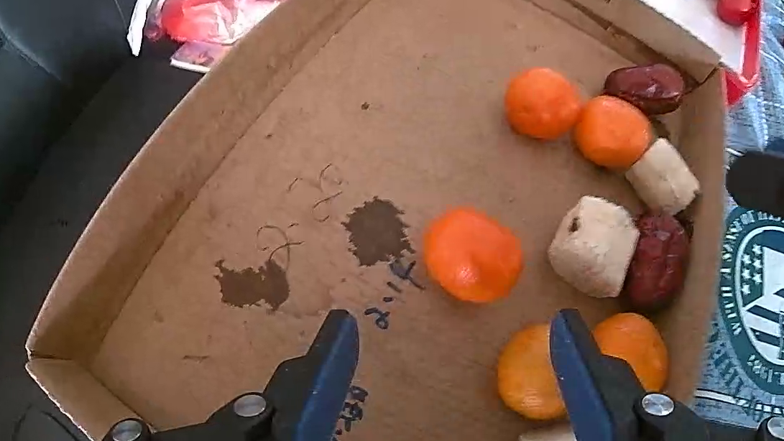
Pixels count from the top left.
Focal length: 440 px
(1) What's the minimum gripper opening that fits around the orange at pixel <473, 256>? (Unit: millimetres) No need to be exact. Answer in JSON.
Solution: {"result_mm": 34}
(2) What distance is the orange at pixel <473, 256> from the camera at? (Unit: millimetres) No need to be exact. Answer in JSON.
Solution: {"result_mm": 140}
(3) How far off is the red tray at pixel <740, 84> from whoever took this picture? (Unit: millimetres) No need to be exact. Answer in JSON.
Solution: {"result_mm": 231}
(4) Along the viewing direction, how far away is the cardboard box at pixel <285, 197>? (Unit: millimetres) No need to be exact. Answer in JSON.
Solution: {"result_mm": 164}
